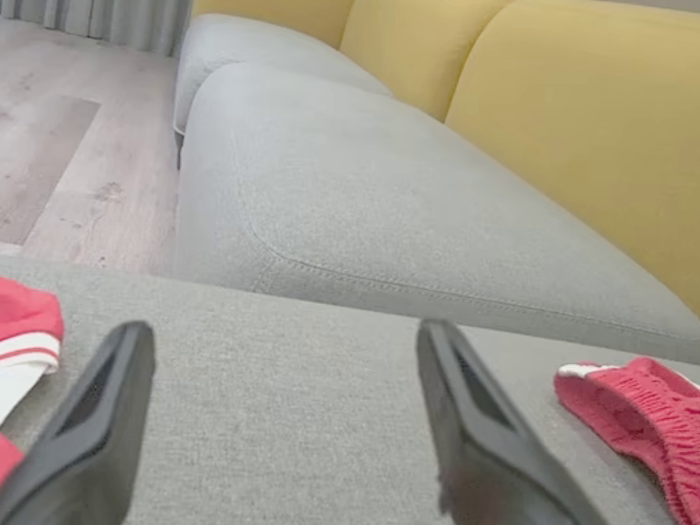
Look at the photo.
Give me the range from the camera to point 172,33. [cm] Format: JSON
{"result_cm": 340.2}
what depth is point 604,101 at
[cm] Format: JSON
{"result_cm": 114.4}
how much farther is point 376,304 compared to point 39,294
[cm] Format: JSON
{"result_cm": 33.7}
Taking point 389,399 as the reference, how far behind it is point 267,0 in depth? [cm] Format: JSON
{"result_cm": 232.5}
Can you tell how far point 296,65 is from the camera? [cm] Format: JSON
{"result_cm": 170.2}
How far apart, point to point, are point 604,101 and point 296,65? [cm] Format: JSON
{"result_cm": 81.5}
